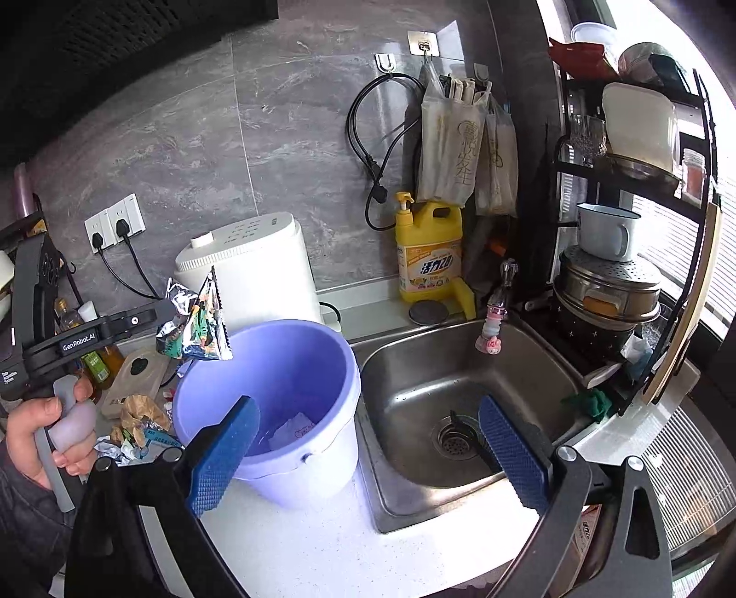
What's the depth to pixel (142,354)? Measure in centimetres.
Roughly 53.3 cm from the viewpoint.
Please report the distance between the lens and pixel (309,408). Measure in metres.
The camera is 0.371 m from pixel (309,408).
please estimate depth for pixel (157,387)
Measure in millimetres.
About 451 mm.
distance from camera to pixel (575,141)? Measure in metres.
The depth is 0.319 m.
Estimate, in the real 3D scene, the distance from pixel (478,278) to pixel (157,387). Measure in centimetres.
That's roughly 76.7 cm.
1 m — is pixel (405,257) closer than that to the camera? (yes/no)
yes
